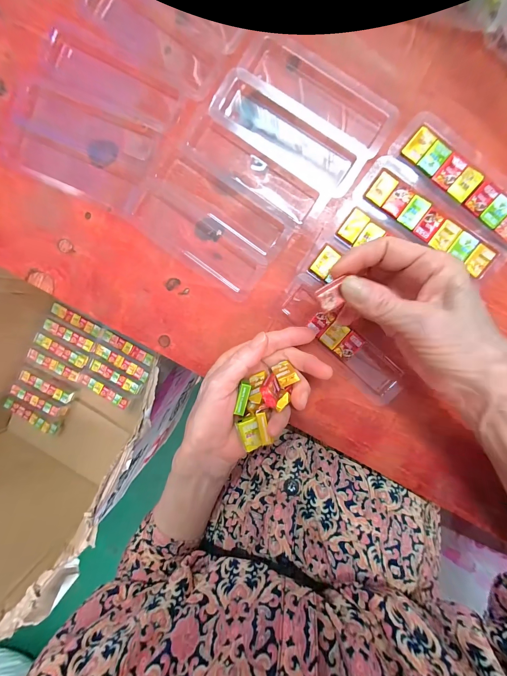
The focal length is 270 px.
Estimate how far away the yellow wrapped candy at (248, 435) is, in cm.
21.4
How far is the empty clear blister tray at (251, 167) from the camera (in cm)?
24.3
